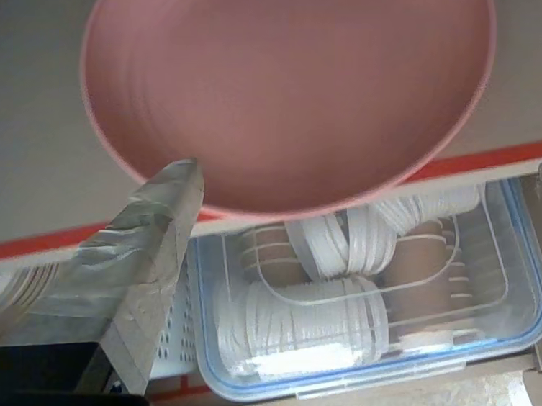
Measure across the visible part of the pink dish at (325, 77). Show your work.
Real size ≈ 19.4 cm
Opposite edges: (81, 77), (487, 77)
Apparent size = 487 - 81 = 406 px
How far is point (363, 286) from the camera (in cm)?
42.9
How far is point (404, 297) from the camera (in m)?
0.419
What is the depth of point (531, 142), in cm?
21.9
